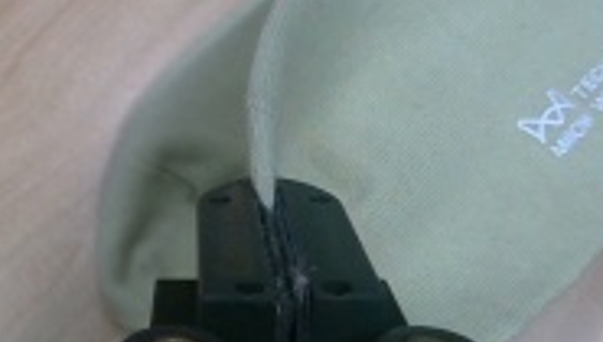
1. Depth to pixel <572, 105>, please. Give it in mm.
128 millimetres
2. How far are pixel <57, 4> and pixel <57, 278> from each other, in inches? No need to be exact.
3 inches
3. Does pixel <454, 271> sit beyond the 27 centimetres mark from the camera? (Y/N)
N
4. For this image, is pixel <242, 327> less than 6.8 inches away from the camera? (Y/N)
Y
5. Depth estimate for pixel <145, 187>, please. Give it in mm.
170 millimetres
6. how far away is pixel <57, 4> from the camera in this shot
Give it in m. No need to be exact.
0.20 metres
